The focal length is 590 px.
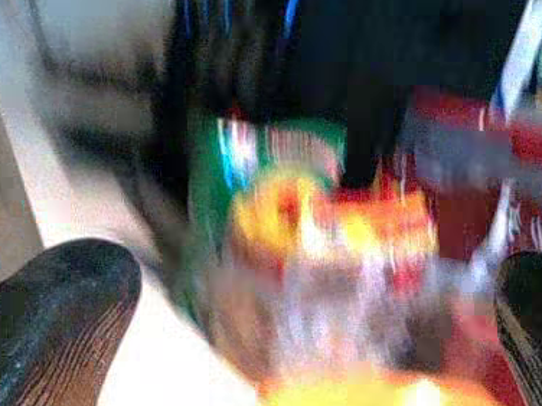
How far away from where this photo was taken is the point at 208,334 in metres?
0.449

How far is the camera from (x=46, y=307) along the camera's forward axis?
0.071 meters

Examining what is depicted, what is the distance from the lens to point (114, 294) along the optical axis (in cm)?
9.2

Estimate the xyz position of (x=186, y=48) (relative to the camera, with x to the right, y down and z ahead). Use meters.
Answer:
(-0.102, -0.188, 0.715)

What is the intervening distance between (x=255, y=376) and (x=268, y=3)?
1.098 ft

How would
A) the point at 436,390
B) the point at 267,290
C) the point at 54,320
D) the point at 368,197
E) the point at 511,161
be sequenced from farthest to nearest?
the point at 511,161 > the point at 368,197 > the point at 267,290 > the point at 436,390 > the point at 54,320

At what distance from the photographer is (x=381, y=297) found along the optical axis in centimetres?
43.4

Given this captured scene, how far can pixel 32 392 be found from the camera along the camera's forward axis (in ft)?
0.211

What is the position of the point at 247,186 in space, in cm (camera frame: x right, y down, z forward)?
(-1.8, -1.3, 45.7)

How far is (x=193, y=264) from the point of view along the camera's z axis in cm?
47.4

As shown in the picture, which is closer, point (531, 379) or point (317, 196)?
point (531, 379)

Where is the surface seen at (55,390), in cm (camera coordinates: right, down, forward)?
(-2.6, 2.3, 7.0)

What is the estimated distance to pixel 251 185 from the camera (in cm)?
45.9

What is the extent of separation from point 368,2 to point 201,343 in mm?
342

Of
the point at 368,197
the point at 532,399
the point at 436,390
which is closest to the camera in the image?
the point at 532,399

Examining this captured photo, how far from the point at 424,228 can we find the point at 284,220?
122mm

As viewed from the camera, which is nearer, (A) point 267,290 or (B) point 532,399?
(B) point 532,399

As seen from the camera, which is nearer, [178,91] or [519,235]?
[519,235]

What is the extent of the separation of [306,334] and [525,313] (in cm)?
32.2

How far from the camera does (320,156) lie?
20.03 inches

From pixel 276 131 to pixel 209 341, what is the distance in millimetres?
185

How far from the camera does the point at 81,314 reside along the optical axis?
0.078m

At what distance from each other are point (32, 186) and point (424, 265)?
0.517 metres
